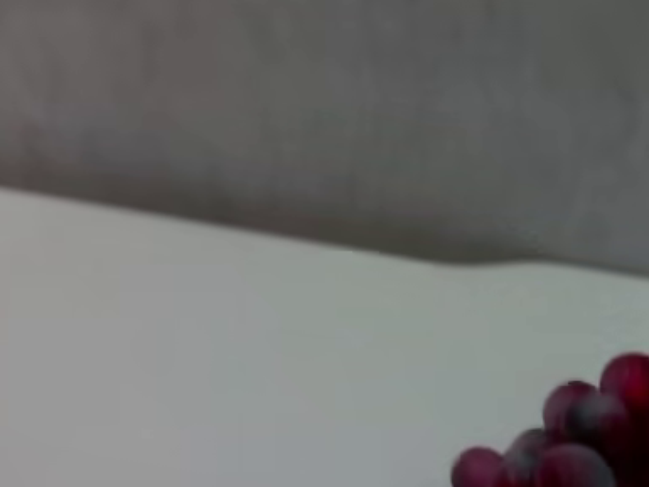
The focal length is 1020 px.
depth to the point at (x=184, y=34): 0.542 m.
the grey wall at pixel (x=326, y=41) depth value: 0.516 m.
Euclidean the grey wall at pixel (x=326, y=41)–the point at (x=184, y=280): 0.140 m.
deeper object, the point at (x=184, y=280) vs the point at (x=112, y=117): The point at (x=112, y=117).
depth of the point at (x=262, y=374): 0.416 m.
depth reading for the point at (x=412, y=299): 0.481 m.
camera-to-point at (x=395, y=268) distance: 0.508 m.
